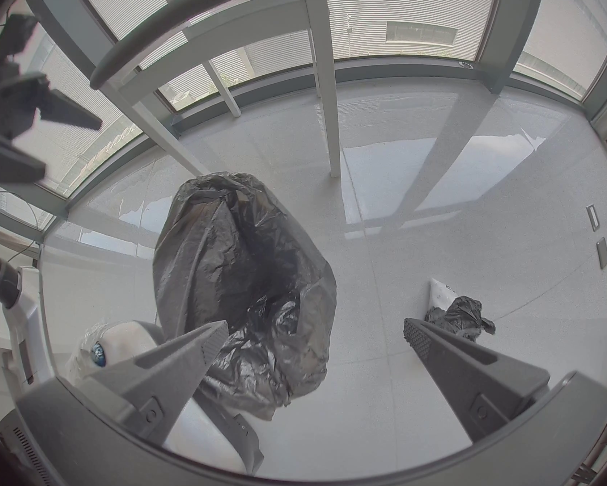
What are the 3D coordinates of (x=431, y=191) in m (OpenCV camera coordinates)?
(0.335, -0.132, 0.415)

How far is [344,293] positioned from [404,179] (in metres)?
0.331

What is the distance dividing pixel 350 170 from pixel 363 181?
4.8 cm

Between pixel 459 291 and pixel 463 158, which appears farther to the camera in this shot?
pixel 463 158

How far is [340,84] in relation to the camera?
560 mm

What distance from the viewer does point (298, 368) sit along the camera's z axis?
0.174 metres

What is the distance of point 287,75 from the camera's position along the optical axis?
54.2 cm

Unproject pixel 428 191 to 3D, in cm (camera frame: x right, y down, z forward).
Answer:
(32.6, -13.0, 41.7)

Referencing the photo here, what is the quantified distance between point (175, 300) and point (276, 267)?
12.3 cm

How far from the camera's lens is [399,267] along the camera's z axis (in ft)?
1.295

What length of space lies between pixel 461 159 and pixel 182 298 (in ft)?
2.322

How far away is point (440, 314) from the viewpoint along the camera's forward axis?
0.288m

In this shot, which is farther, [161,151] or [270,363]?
[161,151]

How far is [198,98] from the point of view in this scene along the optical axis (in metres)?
0.610

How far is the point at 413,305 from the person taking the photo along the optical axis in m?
0.369

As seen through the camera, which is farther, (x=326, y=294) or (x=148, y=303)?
(x=148, y=303)

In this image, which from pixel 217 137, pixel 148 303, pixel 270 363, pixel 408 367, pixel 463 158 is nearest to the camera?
pixel 270 363

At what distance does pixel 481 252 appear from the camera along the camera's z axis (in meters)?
0.352

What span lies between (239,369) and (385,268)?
347 mm

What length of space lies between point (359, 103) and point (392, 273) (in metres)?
0.564

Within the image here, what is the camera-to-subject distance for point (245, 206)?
8.23 inches

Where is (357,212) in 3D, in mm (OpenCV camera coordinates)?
(132, -75, 445)

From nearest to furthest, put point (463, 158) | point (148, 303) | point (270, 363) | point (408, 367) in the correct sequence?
point (270, 363)
point (408, 367)
point (463, 158)
point (148, 303)
